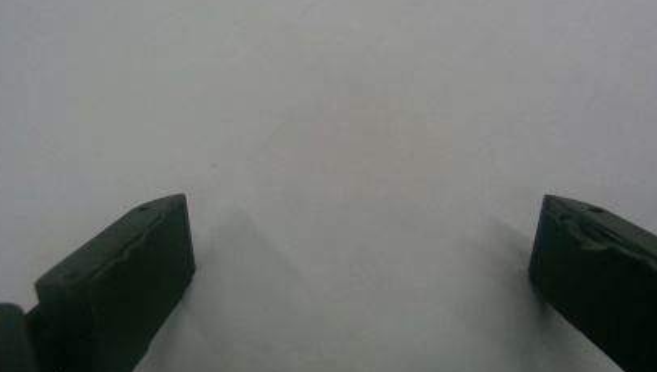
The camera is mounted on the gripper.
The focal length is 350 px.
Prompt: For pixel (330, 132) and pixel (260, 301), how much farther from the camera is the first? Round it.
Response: 1 inch

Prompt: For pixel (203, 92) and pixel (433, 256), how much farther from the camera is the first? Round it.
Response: 1 inch

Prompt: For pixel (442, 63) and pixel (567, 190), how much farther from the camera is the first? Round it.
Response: 1 inch

